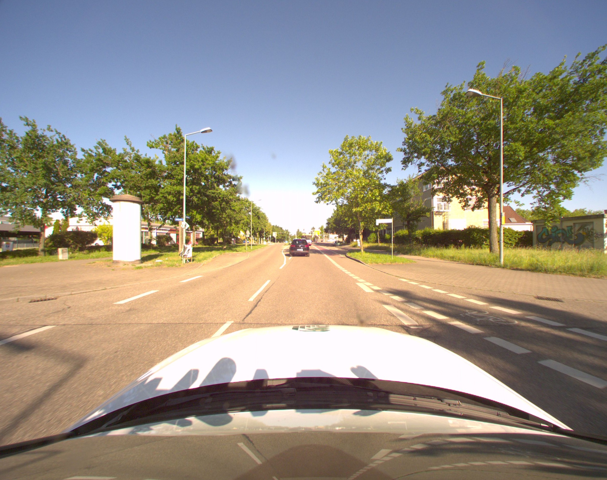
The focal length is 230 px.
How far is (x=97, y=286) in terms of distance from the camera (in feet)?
26.2

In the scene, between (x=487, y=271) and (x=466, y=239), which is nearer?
(x=487, y=271)

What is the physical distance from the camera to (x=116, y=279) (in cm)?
936

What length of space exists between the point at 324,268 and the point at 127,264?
11553mm

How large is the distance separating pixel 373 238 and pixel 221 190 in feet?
125

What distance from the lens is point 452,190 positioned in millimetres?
17012

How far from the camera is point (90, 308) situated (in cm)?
564

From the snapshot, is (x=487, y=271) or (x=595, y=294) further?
(x=487, y=271)

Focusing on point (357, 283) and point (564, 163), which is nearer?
point (357, 283)

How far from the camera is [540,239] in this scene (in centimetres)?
1979

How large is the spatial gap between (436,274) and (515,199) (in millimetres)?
10582

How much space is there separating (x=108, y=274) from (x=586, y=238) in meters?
30.1

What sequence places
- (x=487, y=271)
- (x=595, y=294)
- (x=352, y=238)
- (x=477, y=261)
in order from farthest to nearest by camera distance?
1. (x=352, y=238)
2. (x=477, y=261)
3. (x=487, y=271)
4. (x=595, y=294)

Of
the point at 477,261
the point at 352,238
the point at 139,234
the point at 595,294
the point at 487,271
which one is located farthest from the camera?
the point at 352,238

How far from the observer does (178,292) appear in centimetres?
700

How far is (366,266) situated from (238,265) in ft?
25.6

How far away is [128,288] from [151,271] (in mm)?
3968

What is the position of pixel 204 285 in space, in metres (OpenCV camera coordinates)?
(-3.72, 1.65, 8.17)

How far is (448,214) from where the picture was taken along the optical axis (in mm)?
36058

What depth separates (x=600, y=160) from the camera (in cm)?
1367

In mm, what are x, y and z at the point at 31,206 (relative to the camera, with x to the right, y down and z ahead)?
(-20385, -2368, 16778)

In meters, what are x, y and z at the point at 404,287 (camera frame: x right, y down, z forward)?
(3.17, 1.57, 7.44)

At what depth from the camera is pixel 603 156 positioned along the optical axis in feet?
45.4
